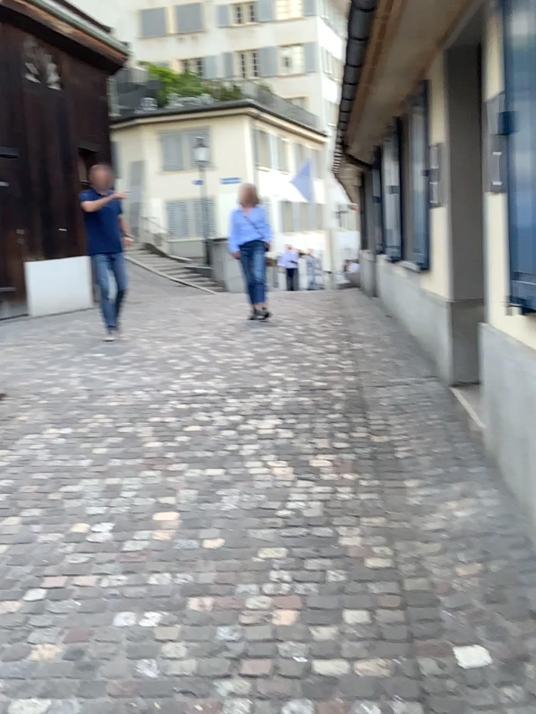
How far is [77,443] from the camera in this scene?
4.96 meters

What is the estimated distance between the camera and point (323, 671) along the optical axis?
8.66ft

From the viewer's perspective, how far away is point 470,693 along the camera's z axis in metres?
2.49

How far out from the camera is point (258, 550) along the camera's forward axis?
3.47 meters

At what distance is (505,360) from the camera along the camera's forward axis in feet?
11.8

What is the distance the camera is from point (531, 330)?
9.62 ft

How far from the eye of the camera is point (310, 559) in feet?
11.1

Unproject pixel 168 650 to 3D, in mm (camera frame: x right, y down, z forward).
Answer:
(-297, 869, 2797)

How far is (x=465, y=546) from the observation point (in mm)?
3353

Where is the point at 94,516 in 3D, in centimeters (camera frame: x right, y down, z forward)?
(-72, 66, 390)

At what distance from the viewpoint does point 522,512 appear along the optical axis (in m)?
3.40

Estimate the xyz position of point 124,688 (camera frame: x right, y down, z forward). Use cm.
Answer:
(-39, 91, 260)
